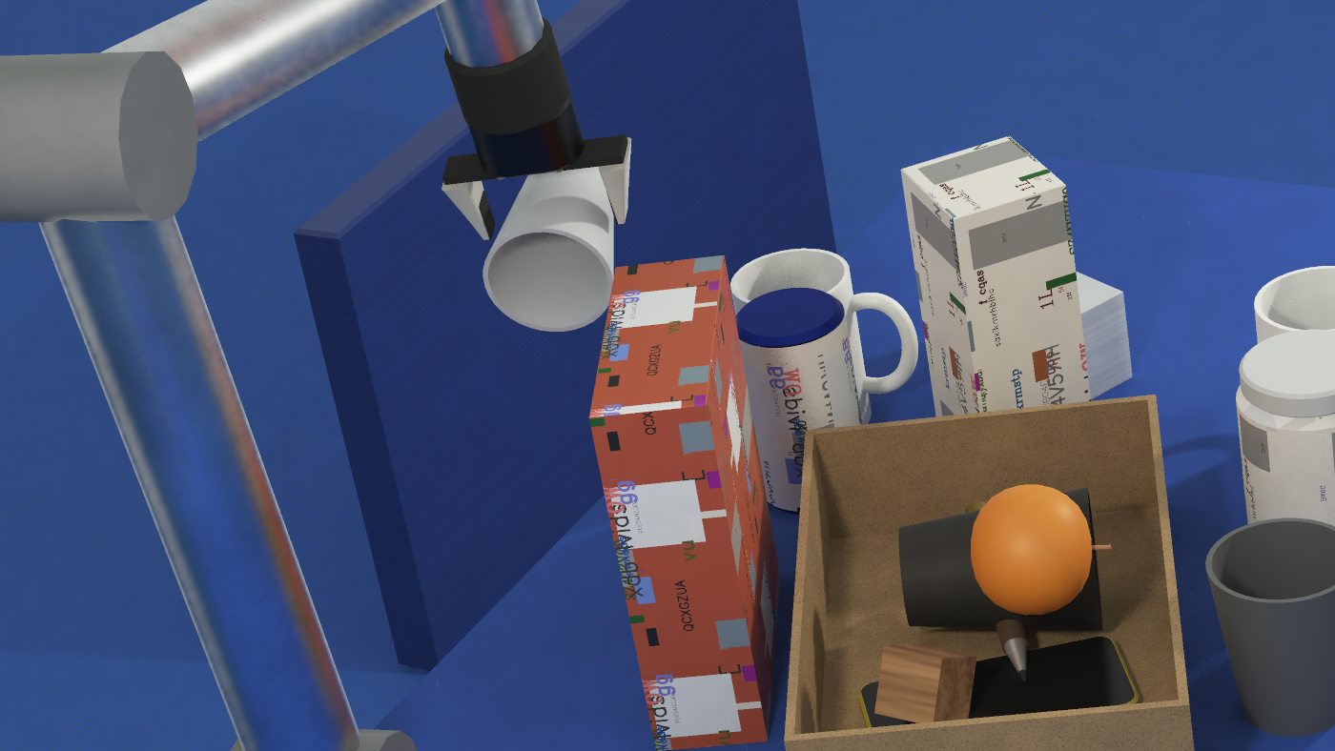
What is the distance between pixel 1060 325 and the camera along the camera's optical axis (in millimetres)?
1945

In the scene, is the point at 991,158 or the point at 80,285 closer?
the point at 80,285

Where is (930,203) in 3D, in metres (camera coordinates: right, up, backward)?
(0.150, 0.098, -1.922)

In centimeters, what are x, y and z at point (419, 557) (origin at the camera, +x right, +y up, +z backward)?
(-24.3, -17.7, -328.5)

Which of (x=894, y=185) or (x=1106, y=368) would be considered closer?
(x=1106, y=368)

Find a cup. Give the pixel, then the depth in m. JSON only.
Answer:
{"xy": [552, 262], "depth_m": 1.977}

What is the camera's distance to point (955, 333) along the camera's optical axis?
6.401 feet

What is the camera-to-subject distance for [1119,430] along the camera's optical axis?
1.908 m

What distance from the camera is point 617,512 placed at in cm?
173.2

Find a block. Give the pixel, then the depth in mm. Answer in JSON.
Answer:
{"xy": [925, 683], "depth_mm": 1738}

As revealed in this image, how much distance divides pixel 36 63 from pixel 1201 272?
0.986 metres

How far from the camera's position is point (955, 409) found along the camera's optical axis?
1996 mm

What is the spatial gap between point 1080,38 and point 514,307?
8.433ft

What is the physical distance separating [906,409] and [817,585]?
0.249 metres

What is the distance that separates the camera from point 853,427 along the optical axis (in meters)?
1.922

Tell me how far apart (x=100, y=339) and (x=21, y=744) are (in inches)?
78.63

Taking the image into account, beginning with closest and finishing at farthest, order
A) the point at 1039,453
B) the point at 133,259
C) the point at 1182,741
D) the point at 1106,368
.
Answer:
the point at 133,259 → the point at 1182,741 → the point at 1039,453 → the point at 1106,368

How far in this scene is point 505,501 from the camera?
11.171ft

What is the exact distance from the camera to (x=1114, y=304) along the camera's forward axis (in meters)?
2.037
